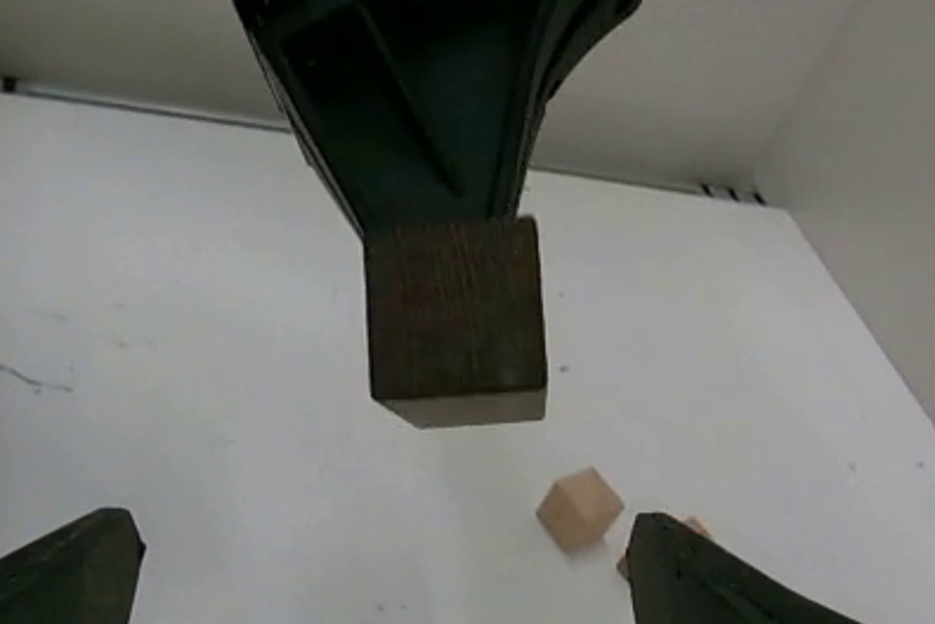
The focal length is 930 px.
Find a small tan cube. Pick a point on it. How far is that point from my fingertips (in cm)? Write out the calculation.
Where the fingertips would meet: at (378, 533), depth ≈ 14.9 cm
Small tan cube: at (579, 504), depth ≈ 49.4 cm
Ahead = object depth − fingertip depth = 49.4 − 14.9 = 34.5 cm
Right of the fingertips ≈ 9.3 cm
Down from the fingertips ≈ 2.9 cm
Total distance = √(ahead² + right² + down²) = √(34.5² + 9.3² + 2.9²) = 35.8 cm
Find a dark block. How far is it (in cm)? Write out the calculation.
Location: (454, 289)
Edges: (369, 330), (541, 318)
Apparent size = √((541 − 369)² + (330 − 318)²) = 172 px
Real size ≈ 2.9 cm
Distance from the camera = focal length × real size ÷ apparent size = 930 × 2.9 ÷ 172 = 15.7 cm
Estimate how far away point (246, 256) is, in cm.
59.5
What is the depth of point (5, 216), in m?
0.556
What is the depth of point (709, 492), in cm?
57.0
